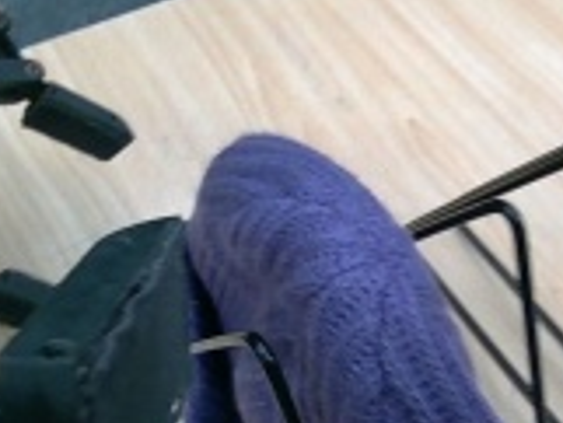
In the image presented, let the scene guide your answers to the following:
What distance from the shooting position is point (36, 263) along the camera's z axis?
371 mm

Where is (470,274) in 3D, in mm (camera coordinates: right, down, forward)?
(91, 30, 359)

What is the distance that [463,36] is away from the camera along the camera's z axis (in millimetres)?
459

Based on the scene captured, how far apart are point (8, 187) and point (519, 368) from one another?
0.873 ft

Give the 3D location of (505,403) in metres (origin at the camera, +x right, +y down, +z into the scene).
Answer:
(0.097, 0.083, 0.321)

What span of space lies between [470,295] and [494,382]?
0.04 meters

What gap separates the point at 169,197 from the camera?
0.39 meters

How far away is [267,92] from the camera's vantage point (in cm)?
43.4

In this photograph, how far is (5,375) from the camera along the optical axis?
0.07 meters

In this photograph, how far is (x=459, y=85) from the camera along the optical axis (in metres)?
0.43

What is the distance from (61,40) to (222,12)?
0.10 m

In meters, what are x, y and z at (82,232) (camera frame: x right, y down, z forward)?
(-0.096, 0.010, 0.382)

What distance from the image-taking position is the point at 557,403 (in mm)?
321

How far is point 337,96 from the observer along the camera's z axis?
0.43 metres

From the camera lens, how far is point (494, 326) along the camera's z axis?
1.125ft

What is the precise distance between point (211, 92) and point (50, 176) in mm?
99
